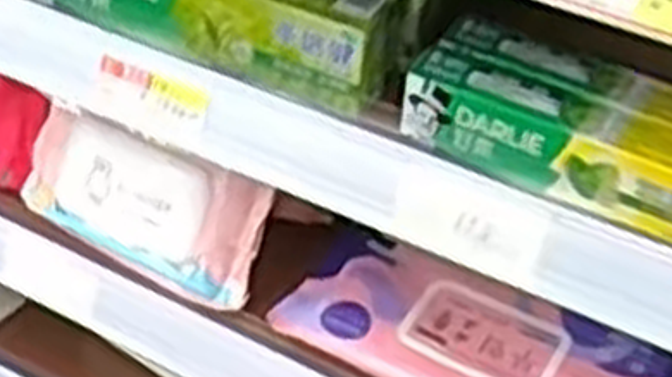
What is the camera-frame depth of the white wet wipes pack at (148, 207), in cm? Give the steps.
Edge pixels: (32, 160), (258, 252)
Actual size across the line of sight ≈ 14.7 cm
Apparent size = √((258 - 32)² + (252 - 160)²) = 244 px
Focal length ≈ 1350 px
Depth = focal length × actual size / apparent size = 1350 × 14.7 / 244 = 81.3 cm
